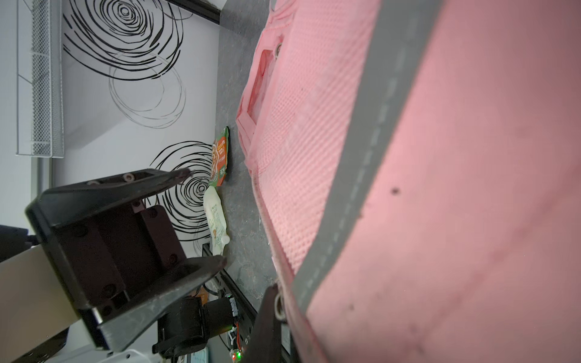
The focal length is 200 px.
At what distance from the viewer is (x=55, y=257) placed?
0.391ft

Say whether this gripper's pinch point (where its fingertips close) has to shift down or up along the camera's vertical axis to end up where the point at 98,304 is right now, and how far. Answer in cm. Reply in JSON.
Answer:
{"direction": "down", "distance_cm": 2.0}

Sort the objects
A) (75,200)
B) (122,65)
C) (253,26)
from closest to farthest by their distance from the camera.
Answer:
(75,200), (253,26), (122,65)

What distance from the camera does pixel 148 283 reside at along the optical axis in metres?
0.155

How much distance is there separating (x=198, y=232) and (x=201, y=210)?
7.0 centimetres

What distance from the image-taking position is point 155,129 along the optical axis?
2.039 ft

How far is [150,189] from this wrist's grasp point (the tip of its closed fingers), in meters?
0.090

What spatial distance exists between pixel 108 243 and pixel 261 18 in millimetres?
441

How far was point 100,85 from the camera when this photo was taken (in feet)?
1.789

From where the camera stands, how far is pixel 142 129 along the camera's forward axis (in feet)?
1.982

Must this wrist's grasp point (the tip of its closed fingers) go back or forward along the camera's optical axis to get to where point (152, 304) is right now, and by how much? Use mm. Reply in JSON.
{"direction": "forward", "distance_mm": 21}

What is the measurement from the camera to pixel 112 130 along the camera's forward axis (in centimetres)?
56.6

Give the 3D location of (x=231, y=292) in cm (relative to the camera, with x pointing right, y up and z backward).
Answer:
(-12.1, -24.2, -46.6)

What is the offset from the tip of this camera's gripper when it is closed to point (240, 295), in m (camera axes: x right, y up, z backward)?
(-0.095, -0.187, -0.351)

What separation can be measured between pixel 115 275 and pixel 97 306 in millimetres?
17

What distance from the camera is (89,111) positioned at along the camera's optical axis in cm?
53.7

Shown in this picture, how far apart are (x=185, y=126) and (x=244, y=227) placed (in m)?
0.417

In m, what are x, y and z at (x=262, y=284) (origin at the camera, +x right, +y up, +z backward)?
(-0.040, -0.179, -0.373)

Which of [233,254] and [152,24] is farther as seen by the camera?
[152,24]

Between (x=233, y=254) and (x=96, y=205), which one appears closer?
(x=96, y=205)

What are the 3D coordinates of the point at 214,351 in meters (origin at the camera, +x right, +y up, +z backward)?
(-0.200, -0.462, -0.581)

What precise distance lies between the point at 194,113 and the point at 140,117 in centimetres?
15.2

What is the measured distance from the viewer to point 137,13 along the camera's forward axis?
579 millimetres

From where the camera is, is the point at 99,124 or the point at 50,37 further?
the point at 99,124

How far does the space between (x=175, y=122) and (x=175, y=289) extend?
64.8 centimetres

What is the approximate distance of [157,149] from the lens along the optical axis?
62.8cm

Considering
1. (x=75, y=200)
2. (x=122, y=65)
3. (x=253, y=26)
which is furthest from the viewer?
(x=122, y=65)
